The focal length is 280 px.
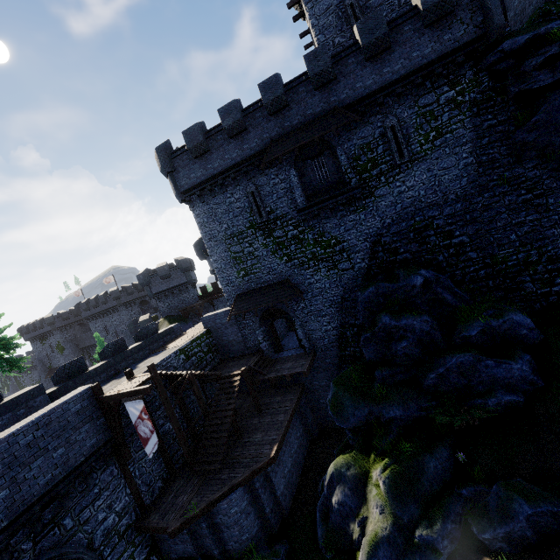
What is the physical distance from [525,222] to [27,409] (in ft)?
87.3

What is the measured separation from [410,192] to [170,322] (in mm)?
31739

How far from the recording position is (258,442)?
632 inches

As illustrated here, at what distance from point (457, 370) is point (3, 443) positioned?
59.0 feet

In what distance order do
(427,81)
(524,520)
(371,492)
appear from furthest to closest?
(427,81), (371,492), (524,520)

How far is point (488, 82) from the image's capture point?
46.9 feet

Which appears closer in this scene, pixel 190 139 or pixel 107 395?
pixel 107 395

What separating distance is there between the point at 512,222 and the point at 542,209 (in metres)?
1.29

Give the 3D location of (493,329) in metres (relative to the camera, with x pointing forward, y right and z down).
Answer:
(12.77, 9.76, 2.26)

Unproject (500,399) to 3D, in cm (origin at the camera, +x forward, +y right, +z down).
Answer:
(1167, 921, 498)

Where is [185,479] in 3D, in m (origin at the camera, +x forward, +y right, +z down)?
(15.17, -5.14, 10.83)

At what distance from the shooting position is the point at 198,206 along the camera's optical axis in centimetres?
2083

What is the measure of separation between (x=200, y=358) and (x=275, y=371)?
5.80 m

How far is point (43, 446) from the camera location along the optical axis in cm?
1081

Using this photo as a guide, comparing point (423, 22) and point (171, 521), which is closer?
point (171, 521)

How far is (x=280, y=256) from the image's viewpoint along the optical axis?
64.5 feet

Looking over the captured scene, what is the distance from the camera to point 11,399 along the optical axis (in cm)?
1312

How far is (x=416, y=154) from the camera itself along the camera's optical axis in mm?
15891

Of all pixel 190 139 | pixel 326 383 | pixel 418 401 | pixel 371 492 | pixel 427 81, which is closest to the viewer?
pixel 371 492

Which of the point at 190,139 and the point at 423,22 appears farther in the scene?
the point at 190,139

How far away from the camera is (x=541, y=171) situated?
1393cm

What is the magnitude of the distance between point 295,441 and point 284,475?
8.29 feet

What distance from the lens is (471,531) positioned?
1058cm
